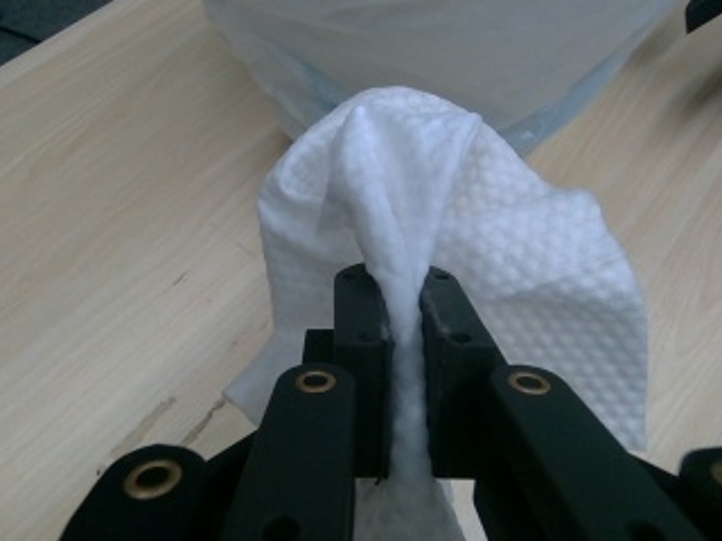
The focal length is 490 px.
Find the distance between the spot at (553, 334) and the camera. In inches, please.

4.4 inches

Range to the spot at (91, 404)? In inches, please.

11.0 inches

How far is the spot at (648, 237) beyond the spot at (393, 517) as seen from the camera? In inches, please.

10.5 inches

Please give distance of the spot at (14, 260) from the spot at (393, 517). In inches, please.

13.1 inches

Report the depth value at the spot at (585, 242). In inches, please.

4.4 inches

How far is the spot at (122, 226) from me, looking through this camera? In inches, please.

13.0 inches

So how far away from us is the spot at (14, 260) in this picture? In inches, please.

12.4 inches

